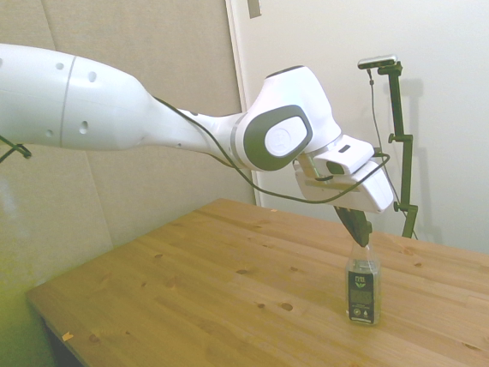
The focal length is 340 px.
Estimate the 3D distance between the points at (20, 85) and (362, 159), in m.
0.429
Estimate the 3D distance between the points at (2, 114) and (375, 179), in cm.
46.4
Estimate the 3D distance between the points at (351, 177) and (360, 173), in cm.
1.5
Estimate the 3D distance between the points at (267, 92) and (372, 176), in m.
0.200
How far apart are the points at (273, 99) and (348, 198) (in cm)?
21.0
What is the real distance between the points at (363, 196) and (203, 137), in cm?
27.4
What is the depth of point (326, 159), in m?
0.524
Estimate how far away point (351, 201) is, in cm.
56.4
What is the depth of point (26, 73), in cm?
34.6
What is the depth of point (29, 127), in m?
0.358
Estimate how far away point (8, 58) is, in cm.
34.5
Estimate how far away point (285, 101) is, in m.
0.499
